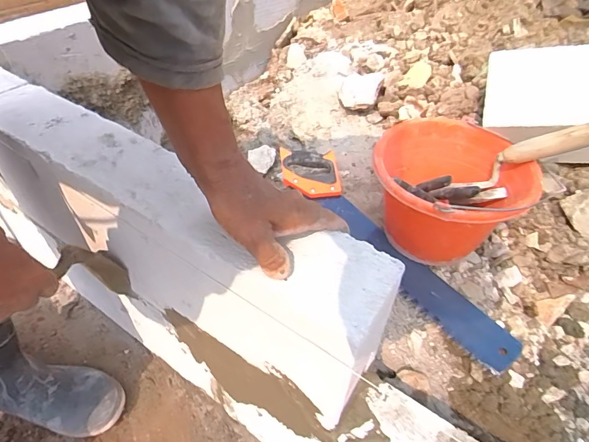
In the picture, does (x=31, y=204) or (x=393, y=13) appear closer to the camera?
(x=31, y=204)

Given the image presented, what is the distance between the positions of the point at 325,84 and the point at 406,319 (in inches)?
26.25

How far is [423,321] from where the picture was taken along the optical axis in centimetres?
60.0

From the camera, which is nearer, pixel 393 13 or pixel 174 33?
pixel 174 33

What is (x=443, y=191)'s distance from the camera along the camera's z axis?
0.594 metres

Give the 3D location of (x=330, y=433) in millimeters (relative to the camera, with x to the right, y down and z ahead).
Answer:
(40, 234, 439)

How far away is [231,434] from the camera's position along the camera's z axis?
0.619 meters

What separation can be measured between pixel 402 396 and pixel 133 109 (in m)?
0.850

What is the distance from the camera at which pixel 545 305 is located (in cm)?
58.7

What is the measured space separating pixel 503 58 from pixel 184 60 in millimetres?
1012

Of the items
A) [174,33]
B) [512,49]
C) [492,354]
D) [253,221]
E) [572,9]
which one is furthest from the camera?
[572,9]

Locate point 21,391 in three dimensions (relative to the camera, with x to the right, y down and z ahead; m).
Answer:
(-0.392, 0.244, 0.571)

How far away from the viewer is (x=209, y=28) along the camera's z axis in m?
0.261

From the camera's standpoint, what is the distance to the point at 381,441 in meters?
0.436

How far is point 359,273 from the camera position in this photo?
35.2cm

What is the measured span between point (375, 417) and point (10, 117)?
589 mm

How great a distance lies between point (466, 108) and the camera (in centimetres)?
82.3

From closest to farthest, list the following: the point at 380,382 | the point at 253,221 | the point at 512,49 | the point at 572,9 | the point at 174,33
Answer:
the point at 174,33 < the point at 253,221 < the point at 380,382 < the point at 512,49 < the point at 572,9

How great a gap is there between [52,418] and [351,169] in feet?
2.187

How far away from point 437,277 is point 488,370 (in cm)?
15.3

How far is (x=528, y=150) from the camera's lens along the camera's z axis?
1.921 ft

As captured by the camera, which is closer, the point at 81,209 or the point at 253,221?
the point at 253,221

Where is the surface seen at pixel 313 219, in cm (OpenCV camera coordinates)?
(1.7, -0.1, 35.7)
